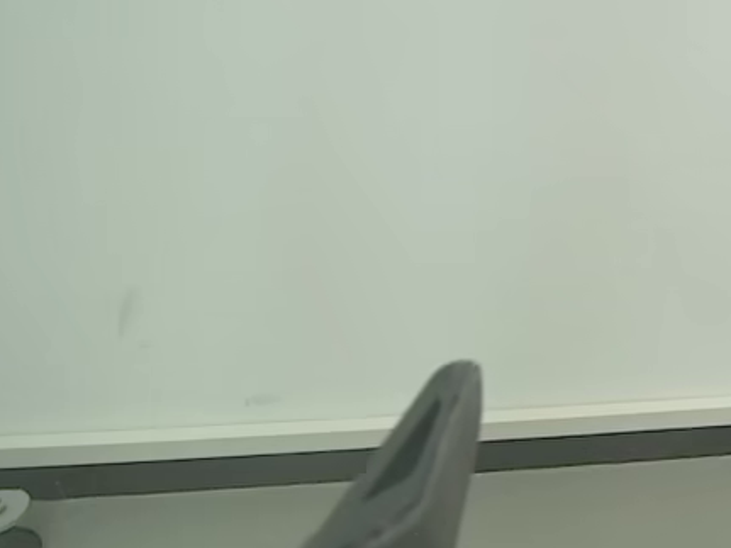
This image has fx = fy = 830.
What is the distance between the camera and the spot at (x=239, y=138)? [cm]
61.6cm.
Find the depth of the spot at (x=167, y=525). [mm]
755mm.
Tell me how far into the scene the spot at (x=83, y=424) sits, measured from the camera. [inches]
29.8in.
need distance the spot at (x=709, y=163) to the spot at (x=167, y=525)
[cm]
53.6cm.
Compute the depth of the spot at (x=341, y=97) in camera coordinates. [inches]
23.2in.
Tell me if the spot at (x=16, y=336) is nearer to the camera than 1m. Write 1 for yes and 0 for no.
1
